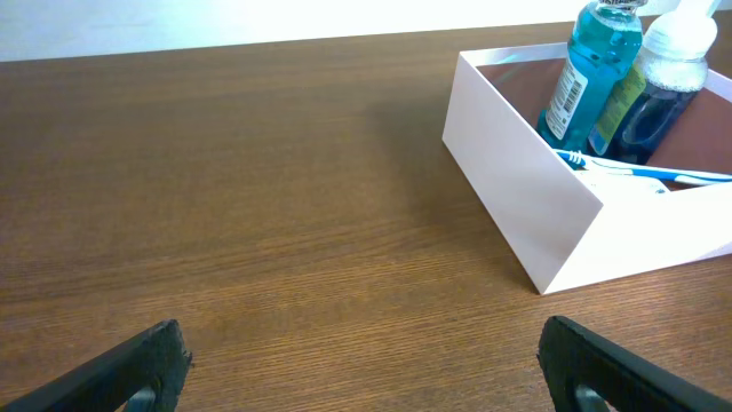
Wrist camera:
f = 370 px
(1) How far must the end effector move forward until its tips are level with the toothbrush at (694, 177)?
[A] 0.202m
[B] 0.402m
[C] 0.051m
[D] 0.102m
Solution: [A] 0.202m
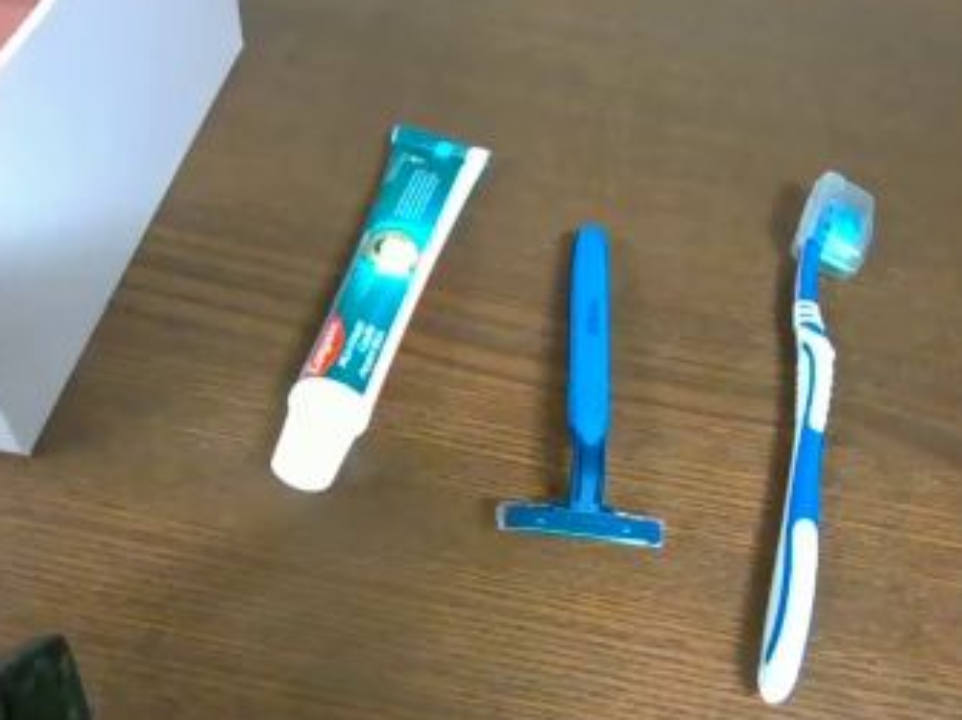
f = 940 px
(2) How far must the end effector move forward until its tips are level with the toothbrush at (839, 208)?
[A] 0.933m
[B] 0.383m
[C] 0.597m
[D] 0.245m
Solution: [D] 0.245m
